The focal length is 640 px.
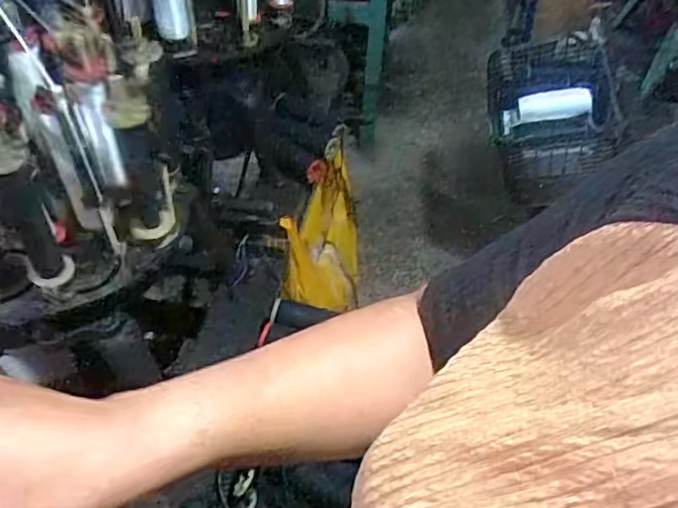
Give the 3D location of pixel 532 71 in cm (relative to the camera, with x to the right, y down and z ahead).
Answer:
(38.5, -36.2, 127.1)

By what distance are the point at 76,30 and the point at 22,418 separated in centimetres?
50.3

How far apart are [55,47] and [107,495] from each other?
1.720ft

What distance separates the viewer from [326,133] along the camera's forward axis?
1208 millimetres

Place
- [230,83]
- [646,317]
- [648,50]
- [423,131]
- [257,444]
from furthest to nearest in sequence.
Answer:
[423,131] > [648,50] > [230,83] > [257,444] > [646,317]

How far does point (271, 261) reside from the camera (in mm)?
951

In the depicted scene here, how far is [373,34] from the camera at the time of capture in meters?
1.79

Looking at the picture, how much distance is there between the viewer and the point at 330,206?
3.898ft

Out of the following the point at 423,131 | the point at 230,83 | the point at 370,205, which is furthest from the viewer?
the point at 423,131

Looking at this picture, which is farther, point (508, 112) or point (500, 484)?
point (508, 112)

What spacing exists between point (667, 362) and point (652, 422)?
0.075ft

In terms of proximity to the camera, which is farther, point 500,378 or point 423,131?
point 423,131

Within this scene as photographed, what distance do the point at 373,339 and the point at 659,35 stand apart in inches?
38.68

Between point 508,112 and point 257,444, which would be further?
point 508,112

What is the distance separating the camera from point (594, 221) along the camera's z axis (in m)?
1.23

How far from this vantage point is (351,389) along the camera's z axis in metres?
0.36

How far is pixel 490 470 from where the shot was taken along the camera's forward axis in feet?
0.82

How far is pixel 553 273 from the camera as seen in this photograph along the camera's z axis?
28.4 cm

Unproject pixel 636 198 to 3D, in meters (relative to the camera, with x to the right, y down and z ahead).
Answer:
(0.525, -0.099, 1.127)

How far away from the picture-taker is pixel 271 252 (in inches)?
37.38

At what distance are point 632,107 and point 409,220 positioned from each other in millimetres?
817

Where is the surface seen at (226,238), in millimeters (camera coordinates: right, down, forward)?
(-162, -23, 918)

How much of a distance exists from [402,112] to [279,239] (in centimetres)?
119.7
